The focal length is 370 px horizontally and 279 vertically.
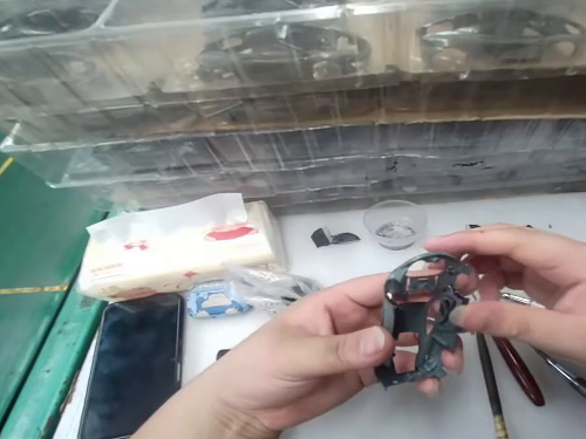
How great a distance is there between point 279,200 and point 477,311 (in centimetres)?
29.9

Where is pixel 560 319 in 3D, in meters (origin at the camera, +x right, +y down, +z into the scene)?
(0.128, 0.064, 0.153)

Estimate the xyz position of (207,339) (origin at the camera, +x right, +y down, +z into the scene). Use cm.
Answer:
(-8.0, 15.3, 36.8)

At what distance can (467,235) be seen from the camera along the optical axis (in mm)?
185

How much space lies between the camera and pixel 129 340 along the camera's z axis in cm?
37.2

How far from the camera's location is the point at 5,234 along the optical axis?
57.8 cm

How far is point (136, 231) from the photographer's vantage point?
382 mm

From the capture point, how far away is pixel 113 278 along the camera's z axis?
0.38 meters

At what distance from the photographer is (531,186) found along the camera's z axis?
0.40 m

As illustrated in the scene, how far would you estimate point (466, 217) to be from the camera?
0.40 meters

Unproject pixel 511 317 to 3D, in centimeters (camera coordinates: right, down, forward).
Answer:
(10.7, 6.4, 16.1)

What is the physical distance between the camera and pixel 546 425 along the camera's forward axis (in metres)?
0.24

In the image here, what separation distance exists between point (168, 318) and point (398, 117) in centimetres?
31.8

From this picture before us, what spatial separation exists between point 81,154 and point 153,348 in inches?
9.21

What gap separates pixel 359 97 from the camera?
26.4 cm

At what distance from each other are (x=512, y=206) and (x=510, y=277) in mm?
201
